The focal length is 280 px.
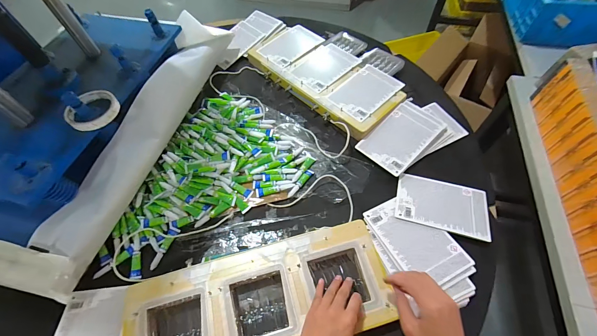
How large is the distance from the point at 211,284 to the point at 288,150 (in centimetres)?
31.3

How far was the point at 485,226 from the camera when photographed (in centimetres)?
51.4

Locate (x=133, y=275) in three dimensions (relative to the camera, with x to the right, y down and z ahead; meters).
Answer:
(-0.303, 0.197, 0.506)

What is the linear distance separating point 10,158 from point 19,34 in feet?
0.756

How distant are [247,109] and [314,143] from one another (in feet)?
0.634

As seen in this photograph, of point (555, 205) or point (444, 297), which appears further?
point (555, 205)

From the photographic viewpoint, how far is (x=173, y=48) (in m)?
0.683

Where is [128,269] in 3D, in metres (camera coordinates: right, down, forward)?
(-0.315, 0.188, 0.510)

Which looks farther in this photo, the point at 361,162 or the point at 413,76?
the point at 413,76

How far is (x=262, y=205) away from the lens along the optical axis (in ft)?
1.869

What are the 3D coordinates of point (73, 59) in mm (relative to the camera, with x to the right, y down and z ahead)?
(-508, -244, 622)

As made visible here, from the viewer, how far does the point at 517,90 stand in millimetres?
734

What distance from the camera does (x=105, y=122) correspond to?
51.1cm

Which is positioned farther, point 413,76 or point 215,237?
point 413,76

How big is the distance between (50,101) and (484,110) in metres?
1.362

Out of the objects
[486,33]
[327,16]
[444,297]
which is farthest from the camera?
[327,16]

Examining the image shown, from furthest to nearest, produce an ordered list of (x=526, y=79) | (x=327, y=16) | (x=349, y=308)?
(x=327, y=16) → (x=526, y=79) → (x=349, y=308)

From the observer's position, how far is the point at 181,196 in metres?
0.563

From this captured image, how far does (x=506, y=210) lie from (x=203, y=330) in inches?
51.07

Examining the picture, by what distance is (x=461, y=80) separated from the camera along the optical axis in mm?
1343

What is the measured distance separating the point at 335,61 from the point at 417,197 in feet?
1.357

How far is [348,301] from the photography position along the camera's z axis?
1.341 feet

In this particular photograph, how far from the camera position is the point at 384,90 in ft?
2.176
